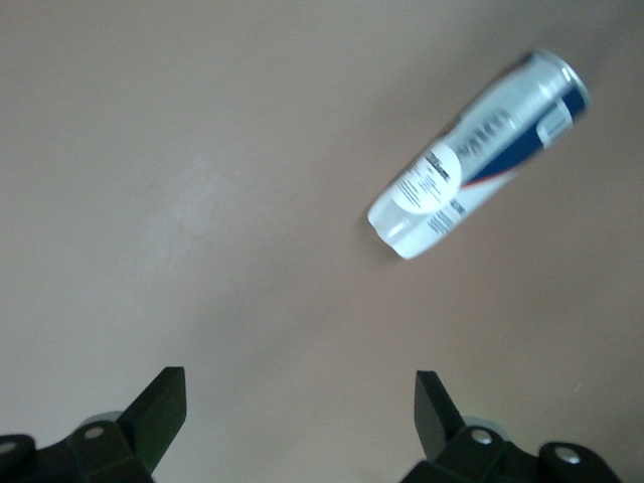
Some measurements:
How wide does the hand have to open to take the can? ~3 inches
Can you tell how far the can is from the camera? ~13 inches
